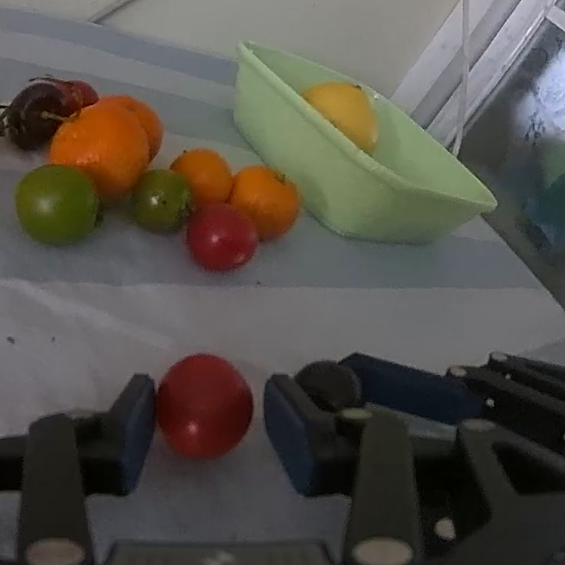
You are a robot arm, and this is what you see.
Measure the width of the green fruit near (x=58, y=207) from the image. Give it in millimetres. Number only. 29
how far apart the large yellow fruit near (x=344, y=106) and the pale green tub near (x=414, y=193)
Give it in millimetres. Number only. 90
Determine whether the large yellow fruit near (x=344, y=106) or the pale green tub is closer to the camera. pale green tub
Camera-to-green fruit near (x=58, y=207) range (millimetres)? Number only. 185
